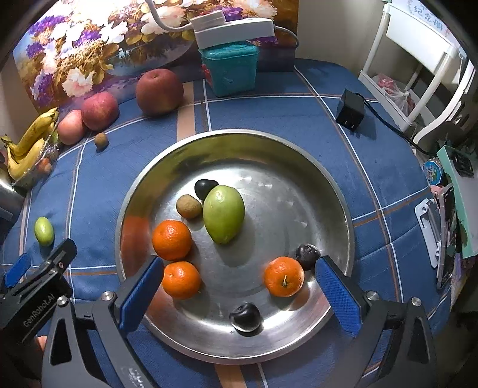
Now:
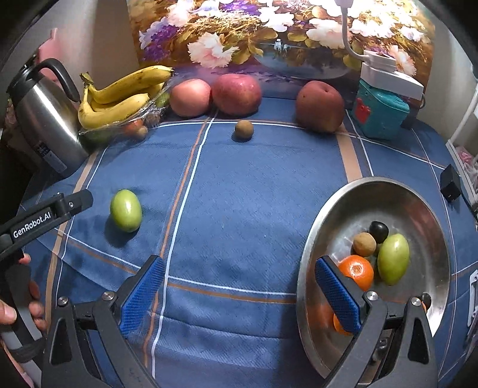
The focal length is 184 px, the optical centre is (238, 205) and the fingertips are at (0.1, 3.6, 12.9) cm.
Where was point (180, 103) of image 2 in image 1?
[64, 136]
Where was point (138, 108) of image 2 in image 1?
[39, 152]
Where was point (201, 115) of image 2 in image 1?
[81, 139]
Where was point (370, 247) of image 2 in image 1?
[186, 208]
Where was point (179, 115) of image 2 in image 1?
[68, 144]
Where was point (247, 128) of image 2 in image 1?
[101, 140]
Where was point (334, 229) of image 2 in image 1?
[157, 200]
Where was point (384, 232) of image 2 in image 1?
[205, 188]
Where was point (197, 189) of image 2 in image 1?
[76, 201]
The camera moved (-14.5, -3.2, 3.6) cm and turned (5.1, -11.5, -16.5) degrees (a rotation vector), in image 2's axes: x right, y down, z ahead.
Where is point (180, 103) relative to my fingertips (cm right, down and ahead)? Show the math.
Same point in image 1: (64, 136)
Lens distortion: too large to triangulate
Estimated depth ≈ 24.3 cm
Right of the camera ≈ -9.0 cm
Down from the camera ≈ -15.8 cm
From the fingertips = (right, down, depth) - fingertips = (-9.0, -15.8, 24.3) - (0.1, 3.6, 12.9) = (-9.1, -19.4, 11.4) cm
Between the fingers? no
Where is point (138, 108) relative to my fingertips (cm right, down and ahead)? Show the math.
Same point in image 1: (39, 152)
Lens distortion: too large to triangulate
Estimated depth ≈ 22.3 cm
Right of the camera ≈ -15.4 cm
Down from the camera ≈ -14.9 cm
From the fingertips = (right, down, depth) - fingertips = (-15.4, -14.9, 22.3) - (0.1, 3.6, 12.9) = (-15.5, -18.5, 9.4) cm
Between the fingers? no
